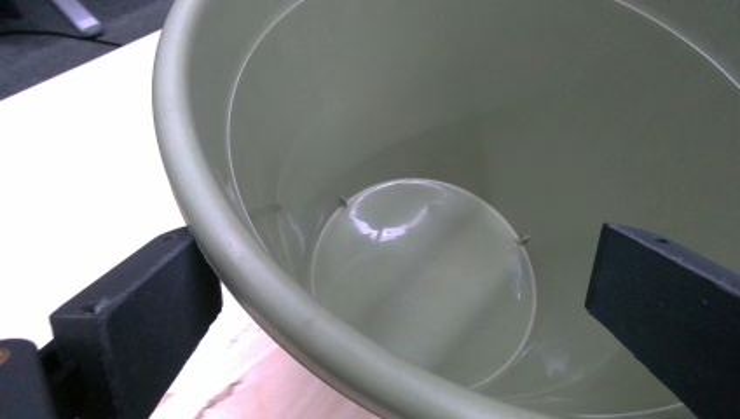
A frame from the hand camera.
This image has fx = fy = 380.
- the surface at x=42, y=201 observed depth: 11.4 inches
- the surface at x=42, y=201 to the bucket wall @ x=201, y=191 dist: 12.0 inches
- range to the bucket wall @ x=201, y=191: 3.1 inches
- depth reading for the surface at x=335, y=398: 9.3 inches
